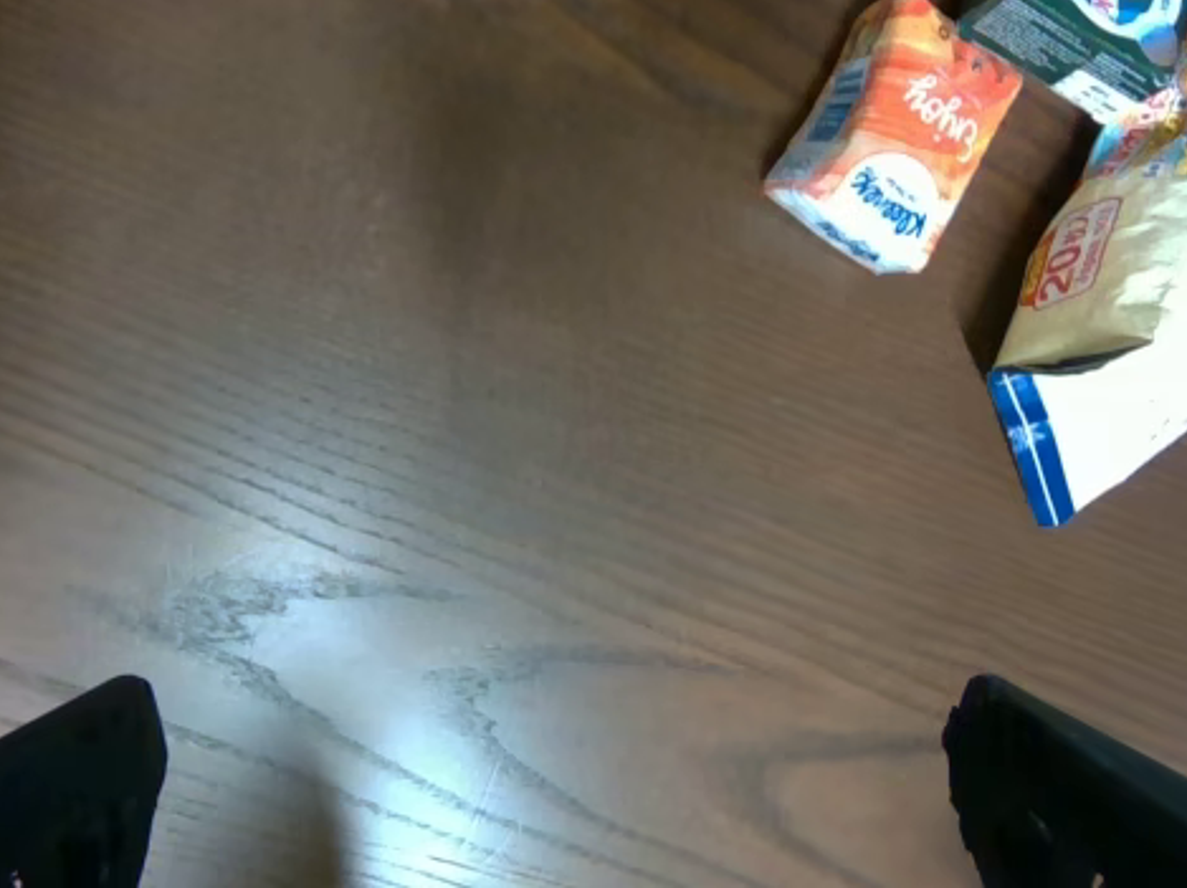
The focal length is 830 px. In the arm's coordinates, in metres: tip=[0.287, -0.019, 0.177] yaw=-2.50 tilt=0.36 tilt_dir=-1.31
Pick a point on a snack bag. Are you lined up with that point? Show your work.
Snack bag: at (871, 178)
Going straight down, the gripper lands at: (464, 469)
Error right in the picture ≈ 0.120 m
Error up in the picture ≈ 0.094 m
Picture right, in the arm's axes = (cos(yaw), sin(yaw)) = (cos(-2.50), sin(-2.50)) = (-0.801, -0.598)
Picture up, in the arm's axes = (-sin(yaw), cos(yaw)) = (0.598, -0.801)
Move = error right × picture right + error up × picture up = 0.120 × (-0.801, -0.598) + 0.094 × (0.598, -0.801) = (-0.040, -0.147) m
New position = tip + move = (0.287, -0.019) + (-0.040, -0.147) = (0.247, -0.166) m
Length of the move = √((-0.040)² + (-0.147)²) = 0.152 m
Lined up (within 0.02 m)? 0.152 ≥ 0.02, so no
